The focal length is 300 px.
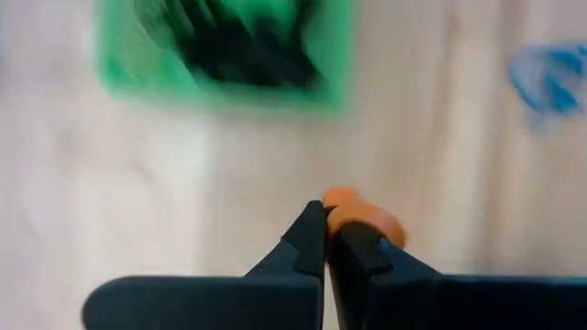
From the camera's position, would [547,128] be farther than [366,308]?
Yes

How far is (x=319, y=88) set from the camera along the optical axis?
242 mm

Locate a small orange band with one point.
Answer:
(361, 215)

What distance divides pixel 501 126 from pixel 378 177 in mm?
118

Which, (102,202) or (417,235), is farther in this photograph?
(417,235)

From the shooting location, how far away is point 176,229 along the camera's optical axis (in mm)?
239

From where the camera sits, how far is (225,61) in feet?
0.67

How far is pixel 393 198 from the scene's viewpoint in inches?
9.92

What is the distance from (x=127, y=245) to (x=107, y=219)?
0.03 m

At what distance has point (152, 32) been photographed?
21.5 cm

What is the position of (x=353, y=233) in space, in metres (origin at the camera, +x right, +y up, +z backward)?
(0.015, -0.017, -0.079)

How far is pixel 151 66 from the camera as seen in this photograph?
0.754 feet

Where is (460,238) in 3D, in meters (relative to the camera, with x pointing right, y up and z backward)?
(0.144, -0.062, -0.258)

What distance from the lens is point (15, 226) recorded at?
229mm

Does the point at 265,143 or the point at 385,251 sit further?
the point at 265,143

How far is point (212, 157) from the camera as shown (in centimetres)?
23.8

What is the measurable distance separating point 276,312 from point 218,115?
0.716 ft

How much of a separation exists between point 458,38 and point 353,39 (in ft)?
0.30
